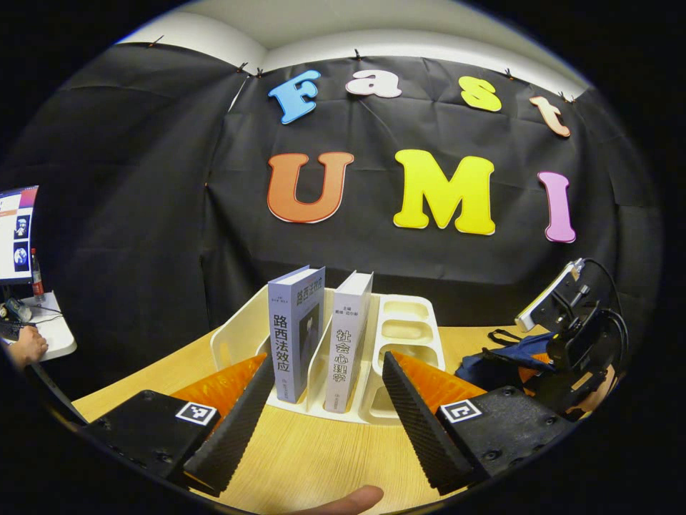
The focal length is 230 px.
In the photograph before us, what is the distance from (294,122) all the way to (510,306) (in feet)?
3.651

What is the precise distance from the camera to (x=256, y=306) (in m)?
0.434

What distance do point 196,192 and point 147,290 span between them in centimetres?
45.0

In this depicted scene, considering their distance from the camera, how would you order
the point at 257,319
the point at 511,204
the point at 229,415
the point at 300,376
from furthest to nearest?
the point at 511,204
the point at 257,319
the point at 300,376
the point at 229,415

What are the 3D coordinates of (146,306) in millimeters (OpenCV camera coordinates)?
(-691, 194, 568)

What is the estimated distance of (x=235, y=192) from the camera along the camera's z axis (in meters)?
0.740

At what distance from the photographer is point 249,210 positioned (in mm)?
739

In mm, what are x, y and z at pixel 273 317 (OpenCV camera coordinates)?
(-89, 87, 276)

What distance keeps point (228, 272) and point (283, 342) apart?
0.611m

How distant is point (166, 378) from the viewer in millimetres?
284

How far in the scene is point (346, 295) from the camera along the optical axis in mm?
251

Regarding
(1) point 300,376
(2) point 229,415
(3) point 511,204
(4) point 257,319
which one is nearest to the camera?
(2) point 229,415

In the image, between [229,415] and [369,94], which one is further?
[369,94]

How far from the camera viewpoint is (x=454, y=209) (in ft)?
2.133

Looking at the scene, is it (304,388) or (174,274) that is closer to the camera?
(304,388)

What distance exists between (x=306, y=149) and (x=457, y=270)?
0.691 meters

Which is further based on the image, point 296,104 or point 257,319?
point 296,104

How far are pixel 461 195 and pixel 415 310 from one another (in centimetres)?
47.8

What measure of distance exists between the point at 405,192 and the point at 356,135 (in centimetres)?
29.6

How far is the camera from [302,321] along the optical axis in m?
0.317

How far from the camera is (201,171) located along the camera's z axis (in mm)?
705

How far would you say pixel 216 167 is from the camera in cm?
73.5

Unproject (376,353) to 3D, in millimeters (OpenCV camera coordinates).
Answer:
(48, 149, 287)
